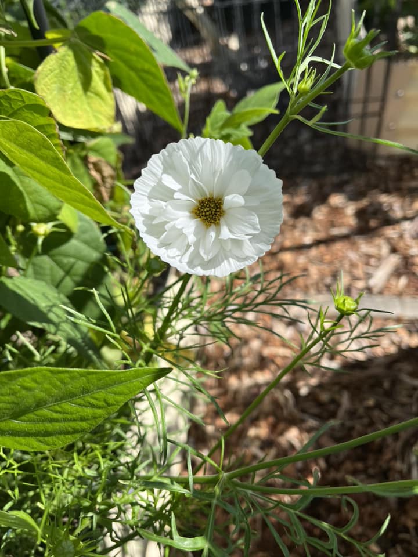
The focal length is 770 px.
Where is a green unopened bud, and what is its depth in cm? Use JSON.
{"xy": [363, 46], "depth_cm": 30.2}
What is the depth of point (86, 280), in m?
0.447
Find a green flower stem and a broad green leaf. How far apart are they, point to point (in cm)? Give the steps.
Green flower stem: at (272, 386), depth ≈ 37.7 cm
Broad green leaf: at (129, 64), depth ≈ 44.0 cm
Gap across the image ≈ 19.1 cm
Depth gap = 44.0 - 37.7 = 6.3 cm
Total distance = √(gap across the image² + depth gap²) = √(19.1² + 6.3²) = 20.1 cm
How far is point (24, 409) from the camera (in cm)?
32.4
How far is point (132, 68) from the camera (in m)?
0.442
